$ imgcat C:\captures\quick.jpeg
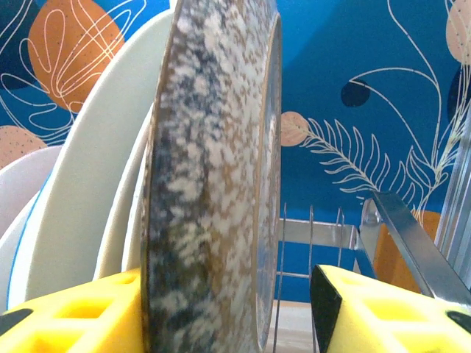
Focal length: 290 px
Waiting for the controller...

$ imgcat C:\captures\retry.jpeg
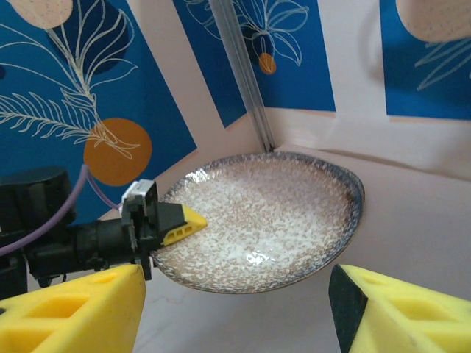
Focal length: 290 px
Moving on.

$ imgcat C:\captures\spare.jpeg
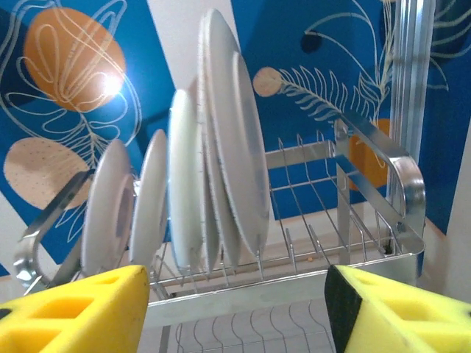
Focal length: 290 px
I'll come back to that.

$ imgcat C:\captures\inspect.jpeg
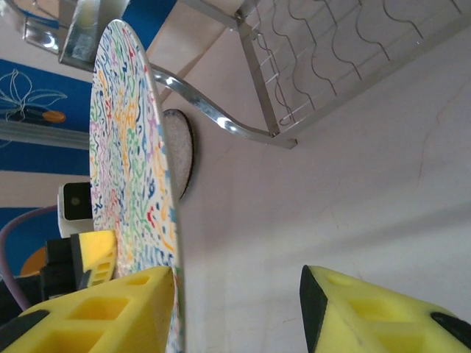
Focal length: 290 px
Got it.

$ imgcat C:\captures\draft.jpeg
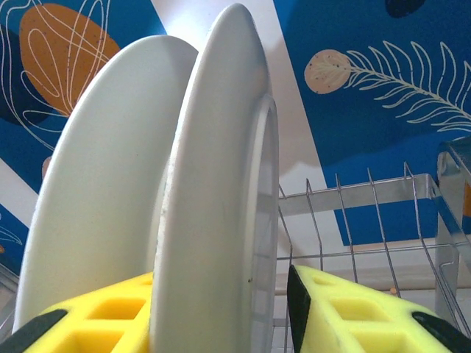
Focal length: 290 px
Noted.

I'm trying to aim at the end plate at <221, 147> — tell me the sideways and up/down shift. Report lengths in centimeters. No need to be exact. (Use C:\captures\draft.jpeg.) 0 left, 5 up
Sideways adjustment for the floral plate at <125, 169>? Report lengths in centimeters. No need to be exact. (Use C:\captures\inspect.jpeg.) 7 left
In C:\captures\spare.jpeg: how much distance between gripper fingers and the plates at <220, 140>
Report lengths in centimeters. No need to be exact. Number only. 12
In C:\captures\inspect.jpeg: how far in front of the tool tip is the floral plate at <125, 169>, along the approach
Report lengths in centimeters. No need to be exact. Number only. 10
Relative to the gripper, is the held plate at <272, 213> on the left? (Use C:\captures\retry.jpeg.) no
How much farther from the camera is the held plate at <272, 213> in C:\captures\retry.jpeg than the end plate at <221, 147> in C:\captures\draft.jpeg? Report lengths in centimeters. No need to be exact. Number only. 30
